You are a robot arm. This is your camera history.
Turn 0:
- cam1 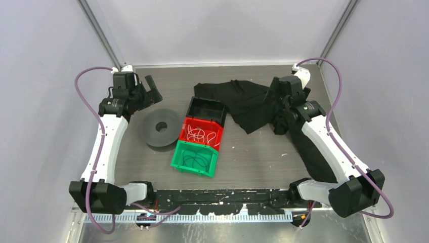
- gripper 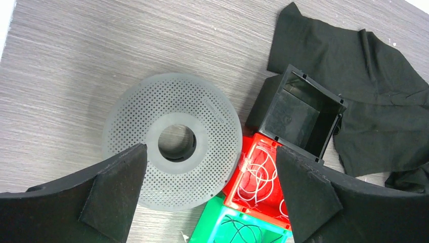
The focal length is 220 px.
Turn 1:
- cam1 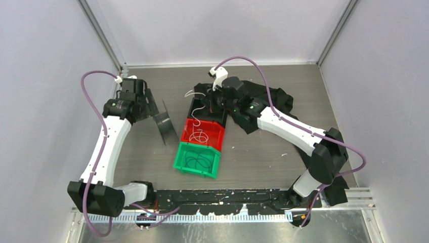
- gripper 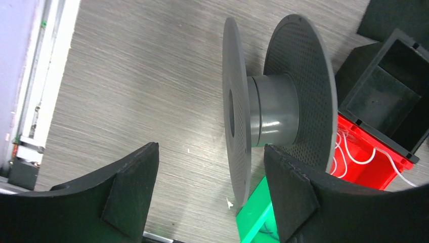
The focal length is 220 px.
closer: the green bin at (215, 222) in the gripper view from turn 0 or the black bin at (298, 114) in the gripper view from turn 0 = green bin
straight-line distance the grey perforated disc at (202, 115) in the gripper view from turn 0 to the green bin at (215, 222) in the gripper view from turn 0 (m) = 0.164
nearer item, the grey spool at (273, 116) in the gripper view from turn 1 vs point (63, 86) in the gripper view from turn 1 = grey spool at (273, 116) in the gripper view from turn 1
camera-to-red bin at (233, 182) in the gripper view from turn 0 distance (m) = 0.339
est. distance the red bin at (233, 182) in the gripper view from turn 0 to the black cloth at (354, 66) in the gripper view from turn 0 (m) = 0.364
